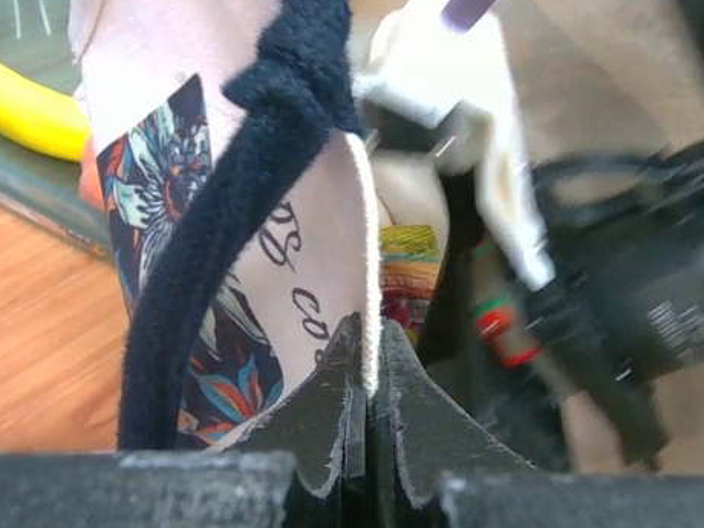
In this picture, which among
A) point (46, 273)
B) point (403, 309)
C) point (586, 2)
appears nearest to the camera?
point (586, 2)

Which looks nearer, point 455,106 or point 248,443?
point 248,443

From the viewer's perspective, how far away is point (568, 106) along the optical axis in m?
0.283

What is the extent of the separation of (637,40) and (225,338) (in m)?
0.197

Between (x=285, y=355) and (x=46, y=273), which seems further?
(x=46, y=273)

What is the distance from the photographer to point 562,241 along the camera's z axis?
0.185 m

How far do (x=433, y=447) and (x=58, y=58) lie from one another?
466mm

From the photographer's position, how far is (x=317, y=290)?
144 millimetres

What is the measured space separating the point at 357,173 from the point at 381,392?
0.038 m

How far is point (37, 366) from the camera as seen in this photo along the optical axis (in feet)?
1.152

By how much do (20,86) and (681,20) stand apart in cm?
38.0

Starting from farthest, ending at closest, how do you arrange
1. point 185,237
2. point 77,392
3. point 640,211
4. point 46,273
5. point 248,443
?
point 46,273 → point 77,392 → point 640,211 → point 185,237 → point 248,443

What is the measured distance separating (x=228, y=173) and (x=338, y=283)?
3.6 cm

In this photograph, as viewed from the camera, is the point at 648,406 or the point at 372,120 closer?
the point at 372,120

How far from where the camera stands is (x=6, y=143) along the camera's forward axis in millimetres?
411

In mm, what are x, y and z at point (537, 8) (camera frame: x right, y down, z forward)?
(77, -106, 270)

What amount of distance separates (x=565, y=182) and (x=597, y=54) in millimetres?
103

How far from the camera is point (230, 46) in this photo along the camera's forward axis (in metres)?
0.147

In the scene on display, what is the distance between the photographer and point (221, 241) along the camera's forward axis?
0.120m

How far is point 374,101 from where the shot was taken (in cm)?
15.8

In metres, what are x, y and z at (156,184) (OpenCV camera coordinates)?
(-0.055, -0.023, 0.190)

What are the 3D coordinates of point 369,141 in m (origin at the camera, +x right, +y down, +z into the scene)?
(0.005, -0.031, 0.165)

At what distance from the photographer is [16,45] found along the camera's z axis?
0.458 metres
